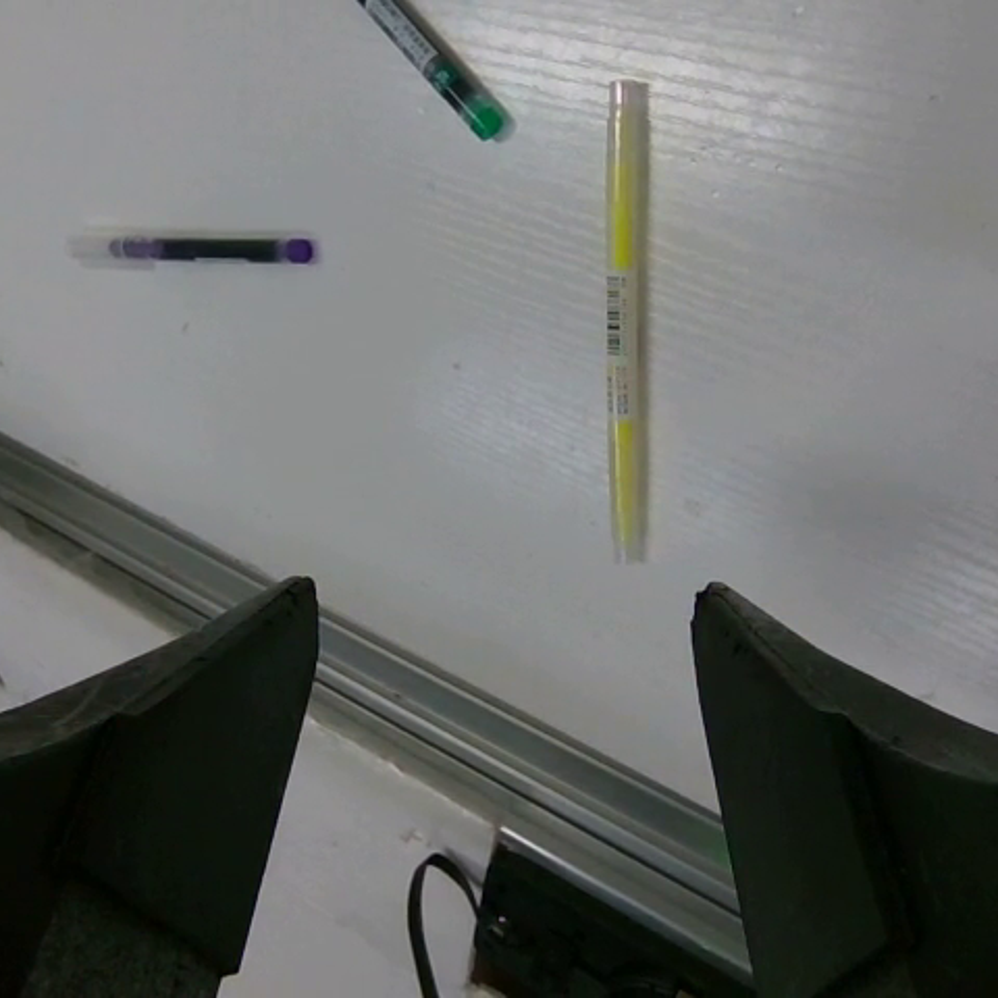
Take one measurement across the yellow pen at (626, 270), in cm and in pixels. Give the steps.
True size ≈ 15.3 cm
Edges: (626, 82), (626, 560)
Size in pixels = 560 - 82 = 478 px
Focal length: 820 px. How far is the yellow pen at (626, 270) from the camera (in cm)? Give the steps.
Distance from the camera = focal length × true size / size in pixels = 820 × 15.3 / 478 = 26.2 cm
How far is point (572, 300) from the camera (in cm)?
26.8
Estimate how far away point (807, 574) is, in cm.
25.9
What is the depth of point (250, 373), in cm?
35.3
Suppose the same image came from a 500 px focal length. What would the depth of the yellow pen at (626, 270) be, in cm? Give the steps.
Distance from the camera = focal length × true size / size in pixels = 500 × 15.3 / 478 = 16.0 cm
